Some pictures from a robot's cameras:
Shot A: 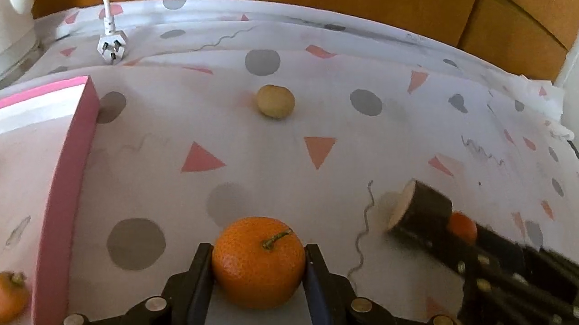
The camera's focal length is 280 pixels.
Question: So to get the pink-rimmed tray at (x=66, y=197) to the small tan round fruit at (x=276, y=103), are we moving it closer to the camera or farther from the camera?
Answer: farther

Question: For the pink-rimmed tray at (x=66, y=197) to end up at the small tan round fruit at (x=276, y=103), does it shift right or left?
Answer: right

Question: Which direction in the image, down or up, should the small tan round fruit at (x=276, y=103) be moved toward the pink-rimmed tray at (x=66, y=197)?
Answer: down

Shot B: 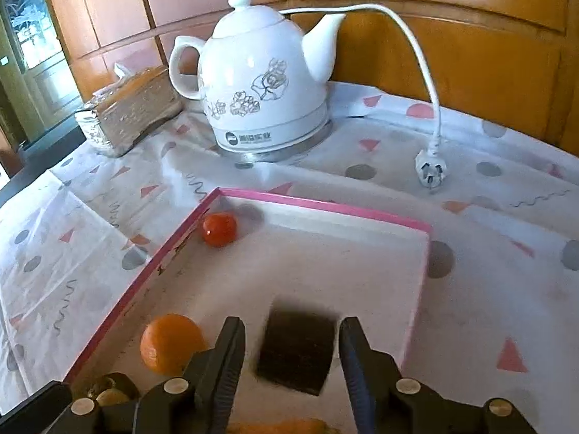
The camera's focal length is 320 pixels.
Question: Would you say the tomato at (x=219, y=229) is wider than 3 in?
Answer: no

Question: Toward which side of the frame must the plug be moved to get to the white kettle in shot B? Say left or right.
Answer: left

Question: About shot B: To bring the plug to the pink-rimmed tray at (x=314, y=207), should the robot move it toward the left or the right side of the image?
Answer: left

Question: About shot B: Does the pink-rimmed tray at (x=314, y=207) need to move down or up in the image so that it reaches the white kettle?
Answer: up

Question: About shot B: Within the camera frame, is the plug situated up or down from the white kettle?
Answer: down

